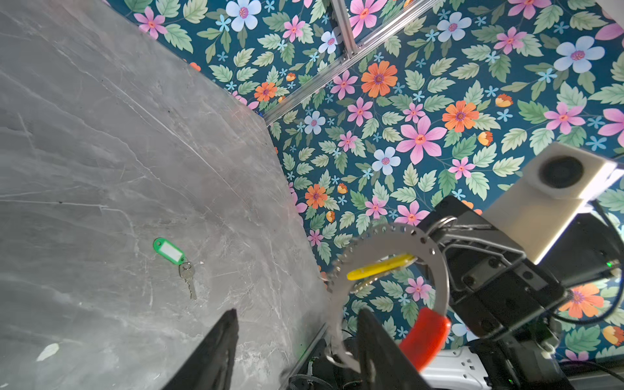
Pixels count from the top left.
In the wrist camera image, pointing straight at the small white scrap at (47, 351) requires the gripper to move down.
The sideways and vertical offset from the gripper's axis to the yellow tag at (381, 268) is 5.8 cm right and 2.1 cm down.
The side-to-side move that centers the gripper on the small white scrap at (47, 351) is 21.3 cm left.
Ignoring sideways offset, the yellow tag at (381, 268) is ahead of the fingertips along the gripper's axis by 5.2 cm.
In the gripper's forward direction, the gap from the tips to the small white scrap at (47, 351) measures 5.1 cm.
